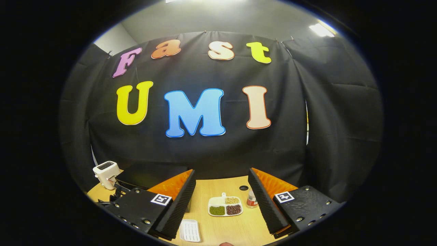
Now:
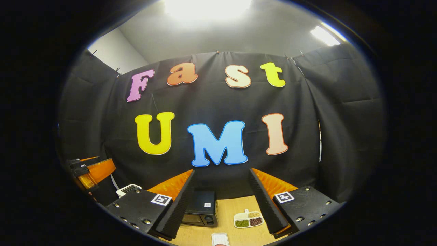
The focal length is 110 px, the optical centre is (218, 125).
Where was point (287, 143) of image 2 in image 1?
[270, 118]
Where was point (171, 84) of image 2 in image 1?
[155, 57]
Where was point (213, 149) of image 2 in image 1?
[188, 118]
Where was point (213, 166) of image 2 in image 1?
[188, 137]
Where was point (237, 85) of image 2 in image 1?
[219, 57]
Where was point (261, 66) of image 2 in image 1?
[246, 44]
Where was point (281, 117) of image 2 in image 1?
[264, 89]
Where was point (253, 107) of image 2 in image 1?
[234, 78]
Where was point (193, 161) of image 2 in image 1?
[167, 131]
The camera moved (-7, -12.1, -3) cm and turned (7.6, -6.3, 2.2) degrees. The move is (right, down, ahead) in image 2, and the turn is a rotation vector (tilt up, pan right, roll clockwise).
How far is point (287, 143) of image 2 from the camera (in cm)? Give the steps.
Match in image 1: (270, 118)
Lens distortion: too large to triangulate
Depth: about 62.5 cm
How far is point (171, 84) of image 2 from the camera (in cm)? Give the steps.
Match in image 1: (155, 57)
Lens distortion: too large to triangulate
Depth: about 67.9 cm
